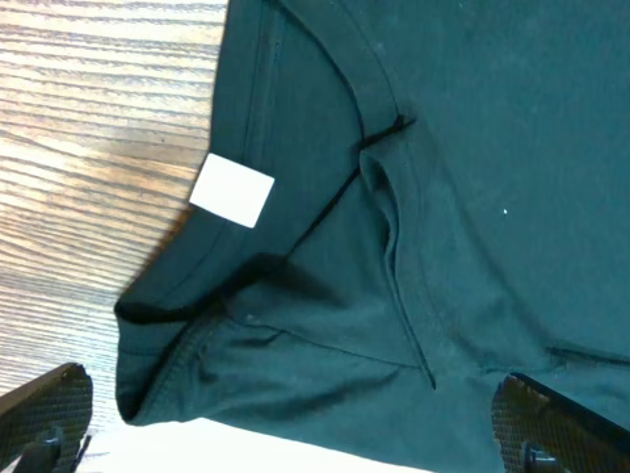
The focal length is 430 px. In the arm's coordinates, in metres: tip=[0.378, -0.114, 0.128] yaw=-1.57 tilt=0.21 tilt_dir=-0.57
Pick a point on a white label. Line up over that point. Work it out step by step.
White label: pixel (231, 191)
Where the gripper would land: (265, 229)
Offset right in the image ≈ -0.017 m
Offset up in the image ≈ 0.021 m
Image right, in the arm's axes = (cos(yaw), sin(yaw)) = (cos(-1.57), sin(-1.57)) = (0.001, -1.000)
Image up, in the arm's axes = (-sin(yaw), cos(yaw)) = (1.000, 0.001)
Move = offset right · image right + offset up · image up = -0.017 · (0.001, -1.000) + 0.021 · (1.000, 0.001) = (0.021, 0.017) m
Target = tip + move = (0.378, -0.114) + (0.021, 0.017) = (0.399, -0.097) m
Length of the move = √(0.021² + 0.017²) = 0.027 m
Lined up already (within 0.02 m)? 0.027 ≥ 0.02, so no
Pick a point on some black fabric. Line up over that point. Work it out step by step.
Black fabric: pixel (475, 247)
Where the gripper would land: (265, 229)
Offset right in the image ≈ 0.117 m
Offset up in the image ≈ -0.012 m
Image right, in the arm's axes = (cos(yaw), sin(yaw)) = (cos(-1.57), sin(-1.57)) = (0.001, -1.000)
Image up, in the arm's axes = (-sin(yaw), cos(yaw)) = (1.000, 0.001)
Move = offset right · image right + offset up · image up = 0.117 · (0.001, -1.000) + (-0.012) · (1.000, 0.001) = (-0.012, -0.117) m
Target = tip + move = (0.378, -0.114) + (-0.012, -0.117) = (0.366, -0.231) m
Length of the move = √((-0.012)² + (-0.117)²) = 0.118 m
Lined up already (within 0.02 m)? 0.118 ≥ 0.02, so no
